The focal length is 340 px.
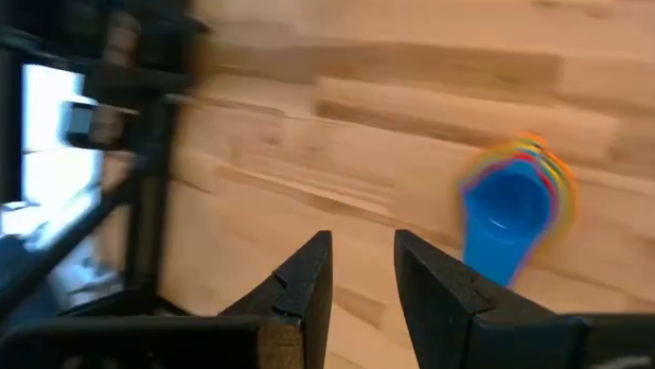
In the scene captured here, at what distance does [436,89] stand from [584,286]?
218 millimetres

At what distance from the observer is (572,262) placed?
0.289 m

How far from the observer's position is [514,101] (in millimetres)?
302

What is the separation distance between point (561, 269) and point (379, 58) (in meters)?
0.263

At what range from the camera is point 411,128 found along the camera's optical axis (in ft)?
1.139

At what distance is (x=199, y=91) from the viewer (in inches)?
18.99

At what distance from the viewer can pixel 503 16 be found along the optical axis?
0.990 feet

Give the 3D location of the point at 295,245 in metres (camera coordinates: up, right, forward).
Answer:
(-0.075, -0.039, 0.425)

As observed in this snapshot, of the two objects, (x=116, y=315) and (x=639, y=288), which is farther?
(x=116, y=315)

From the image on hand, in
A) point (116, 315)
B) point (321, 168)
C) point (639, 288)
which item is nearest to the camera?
point (639, 288)

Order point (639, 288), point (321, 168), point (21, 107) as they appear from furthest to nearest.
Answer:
point (21, 107) > point (321, 168) > point (639, 288)

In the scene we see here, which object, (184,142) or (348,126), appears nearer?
(348,126)

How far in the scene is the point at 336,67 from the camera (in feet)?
1.254

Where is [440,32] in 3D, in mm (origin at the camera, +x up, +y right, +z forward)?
(147, 109, 328)

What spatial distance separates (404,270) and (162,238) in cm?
53.1

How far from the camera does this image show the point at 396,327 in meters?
0.369

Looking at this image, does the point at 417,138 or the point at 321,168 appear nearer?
the point at 417,138

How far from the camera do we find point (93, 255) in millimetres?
622

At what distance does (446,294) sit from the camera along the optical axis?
0.067 meters

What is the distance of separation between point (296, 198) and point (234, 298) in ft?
0.584

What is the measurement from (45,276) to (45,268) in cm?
1.0

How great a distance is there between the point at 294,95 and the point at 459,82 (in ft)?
0.613

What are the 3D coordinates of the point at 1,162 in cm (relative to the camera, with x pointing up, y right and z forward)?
(4.1, -61.1, 65.1)
